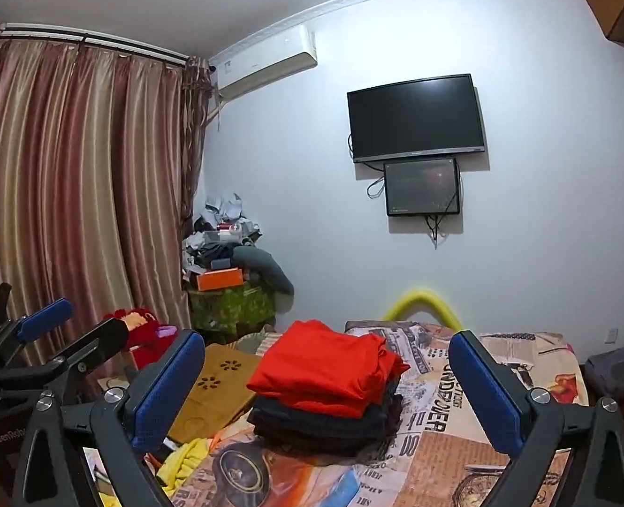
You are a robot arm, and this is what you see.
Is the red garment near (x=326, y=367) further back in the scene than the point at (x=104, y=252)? no
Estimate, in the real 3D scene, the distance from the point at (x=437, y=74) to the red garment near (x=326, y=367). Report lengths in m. 1.59
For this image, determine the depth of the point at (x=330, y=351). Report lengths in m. 0.54
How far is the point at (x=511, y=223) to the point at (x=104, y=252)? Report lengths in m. 2.30
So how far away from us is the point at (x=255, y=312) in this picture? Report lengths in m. 1.85
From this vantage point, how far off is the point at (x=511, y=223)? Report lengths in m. 1.23
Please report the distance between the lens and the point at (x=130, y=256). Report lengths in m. 1.59
